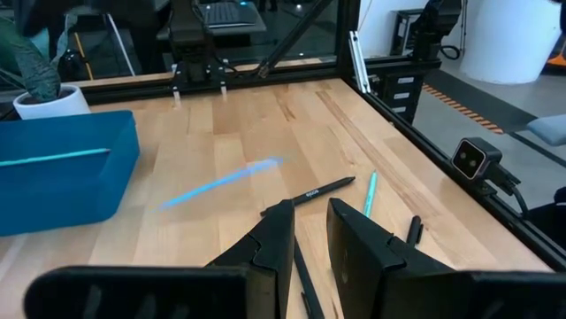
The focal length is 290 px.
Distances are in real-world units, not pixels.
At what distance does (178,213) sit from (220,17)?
875 mm

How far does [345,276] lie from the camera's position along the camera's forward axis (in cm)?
8.2

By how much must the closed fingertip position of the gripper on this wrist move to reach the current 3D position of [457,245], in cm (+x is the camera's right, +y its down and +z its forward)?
(18.0, 7.3, 20.5)

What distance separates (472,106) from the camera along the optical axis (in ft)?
7.92

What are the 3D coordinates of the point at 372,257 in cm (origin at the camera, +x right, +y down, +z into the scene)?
(1.9, 2.1, 6.3)

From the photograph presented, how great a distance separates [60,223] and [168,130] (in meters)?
0.24

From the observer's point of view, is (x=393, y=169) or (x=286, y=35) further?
(x=286, y=35)

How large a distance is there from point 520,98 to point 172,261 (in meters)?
3.19

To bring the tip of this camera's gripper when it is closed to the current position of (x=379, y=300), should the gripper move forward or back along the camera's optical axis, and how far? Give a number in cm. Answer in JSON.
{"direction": "back", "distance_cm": 4.9}

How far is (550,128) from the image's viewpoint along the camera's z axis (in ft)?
2.37

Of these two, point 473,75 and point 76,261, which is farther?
point 473,75

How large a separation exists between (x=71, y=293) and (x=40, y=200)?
1.218ft

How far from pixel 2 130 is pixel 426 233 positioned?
611 millimetres

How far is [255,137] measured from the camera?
1.668 feet

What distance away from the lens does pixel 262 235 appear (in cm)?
7.3

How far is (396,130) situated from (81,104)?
0.58m

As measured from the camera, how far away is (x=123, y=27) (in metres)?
0.88

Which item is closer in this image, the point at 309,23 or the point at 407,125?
the point at 407,125

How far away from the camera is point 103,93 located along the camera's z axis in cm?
65.4

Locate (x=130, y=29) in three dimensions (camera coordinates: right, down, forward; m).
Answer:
(-0.491, -0.419, 0.897)

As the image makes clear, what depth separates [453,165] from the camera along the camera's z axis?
40.5cm

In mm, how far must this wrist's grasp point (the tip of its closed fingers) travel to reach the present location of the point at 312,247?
221

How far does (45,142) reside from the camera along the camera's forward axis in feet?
1.47

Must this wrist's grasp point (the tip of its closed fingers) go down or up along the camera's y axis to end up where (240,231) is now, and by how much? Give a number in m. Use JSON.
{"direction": "down", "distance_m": 0.062}

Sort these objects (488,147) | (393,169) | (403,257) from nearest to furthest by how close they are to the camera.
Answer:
(403,257)
(488,147)
(393,169)

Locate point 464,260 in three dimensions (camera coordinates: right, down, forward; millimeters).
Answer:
(188, 104, 299)

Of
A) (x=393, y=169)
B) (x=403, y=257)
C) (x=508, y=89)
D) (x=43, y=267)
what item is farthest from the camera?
(x=508, y=89)
